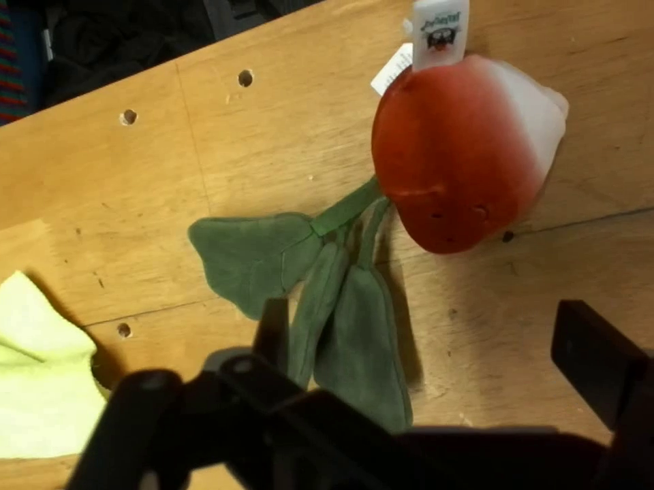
Query: So how far away from us is the red ball at (463, 156) in this picture (centimeters)? Leave out the unit.
Result: 17.9
Query: Tell me the distance from the viewpoint to the spot at (182, 22). (Unit: centimeters) Leave out the unit.
Result: 123.4
Query: what is distance between the spot at (134, 302) and the red ball at (463, 156)
(Unit: centimeters) Leave out the unit.
Result: 22.8
Query: which is nearer, the spot at (180, 72) or the spot at (523, 237)
Result: spot at (523, 237)
Query: What's nearer the camera in this picture, the spot at (134, 302) or the spot at (319, 191)?
Result: spot at (319, 191)
